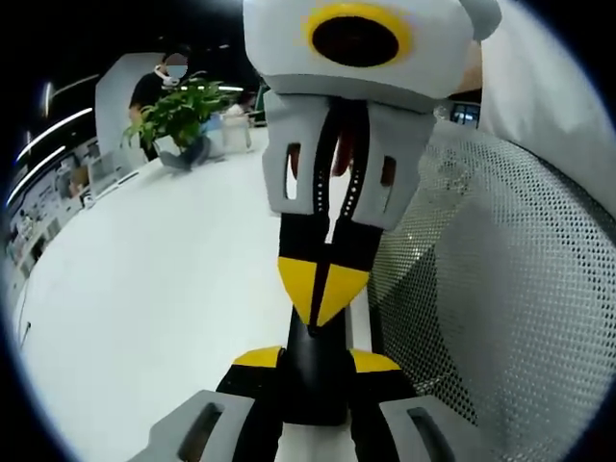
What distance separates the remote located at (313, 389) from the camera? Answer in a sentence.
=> The depth is 9.5 cm.
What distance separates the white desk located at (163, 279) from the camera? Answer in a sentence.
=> The depth is 17.2 cm.
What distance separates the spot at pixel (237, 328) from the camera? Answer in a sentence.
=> The depth is 14.1 cm.
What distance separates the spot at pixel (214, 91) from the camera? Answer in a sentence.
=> The depth is 43.6 cm.
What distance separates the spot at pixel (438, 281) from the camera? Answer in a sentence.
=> The depth is 15.6 cm.
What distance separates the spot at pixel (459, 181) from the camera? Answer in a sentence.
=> The depth is 15.1 cm.
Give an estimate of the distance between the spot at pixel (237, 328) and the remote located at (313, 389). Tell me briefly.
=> About 7.8 cm.
